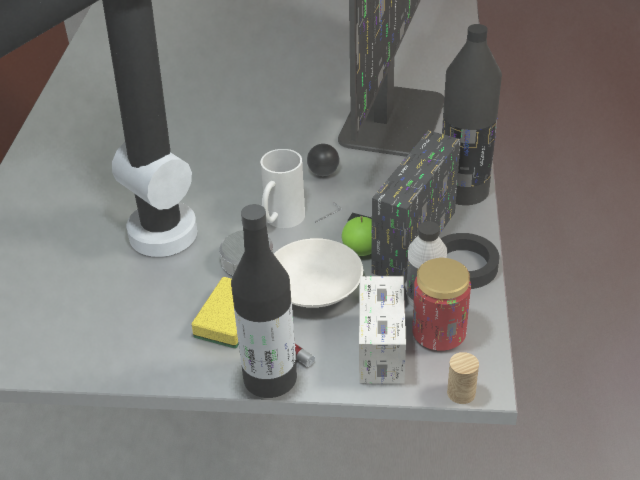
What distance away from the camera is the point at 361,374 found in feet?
4.250

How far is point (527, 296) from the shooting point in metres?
2.769

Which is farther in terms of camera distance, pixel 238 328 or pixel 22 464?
pixel 22 464

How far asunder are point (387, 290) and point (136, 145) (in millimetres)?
437

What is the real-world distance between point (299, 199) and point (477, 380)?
0.438 m

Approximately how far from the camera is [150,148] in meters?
1.413

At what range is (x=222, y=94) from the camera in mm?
1895

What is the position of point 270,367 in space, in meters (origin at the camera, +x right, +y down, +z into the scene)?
(-0.066, 0.171, 1.253)

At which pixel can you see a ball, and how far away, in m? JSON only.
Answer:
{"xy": [323, 159], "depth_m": 1.635}

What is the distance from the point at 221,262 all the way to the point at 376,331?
0.334m

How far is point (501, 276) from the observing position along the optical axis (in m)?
1.463

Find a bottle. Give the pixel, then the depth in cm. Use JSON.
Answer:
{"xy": [473, 113], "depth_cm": 147.8}

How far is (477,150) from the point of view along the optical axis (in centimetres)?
152.6

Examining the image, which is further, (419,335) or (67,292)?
(67,292)

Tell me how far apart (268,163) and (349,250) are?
210mm

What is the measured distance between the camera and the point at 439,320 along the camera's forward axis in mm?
1303

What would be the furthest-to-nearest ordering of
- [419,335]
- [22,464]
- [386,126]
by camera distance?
[22,464] → [386,126] → [419,335]

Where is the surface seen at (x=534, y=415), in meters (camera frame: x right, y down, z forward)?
(0.559, 0.457, 2.436)

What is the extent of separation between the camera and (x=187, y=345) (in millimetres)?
1374
